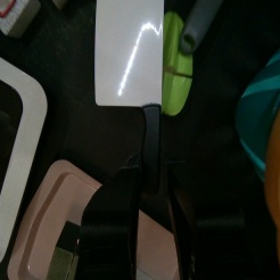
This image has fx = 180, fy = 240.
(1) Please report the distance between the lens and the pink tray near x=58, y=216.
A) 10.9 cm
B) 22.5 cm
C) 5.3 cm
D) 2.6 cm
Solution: B
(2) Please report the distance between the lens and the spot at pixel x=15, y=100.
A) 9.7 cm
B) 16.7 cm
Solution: B
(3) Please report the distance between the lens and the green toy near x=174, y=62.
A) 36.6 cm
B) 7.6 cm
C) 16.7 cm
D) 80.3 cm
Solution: C
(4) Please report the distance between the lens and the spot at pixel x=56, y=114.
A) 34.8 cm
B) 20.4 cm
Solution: B
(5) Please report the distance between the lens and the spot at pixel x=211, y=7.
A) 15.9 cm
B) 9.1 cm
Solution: A
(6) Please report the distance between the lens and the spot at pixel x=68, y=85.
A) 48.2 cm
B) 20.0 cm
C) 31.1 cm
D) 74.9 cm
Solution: B
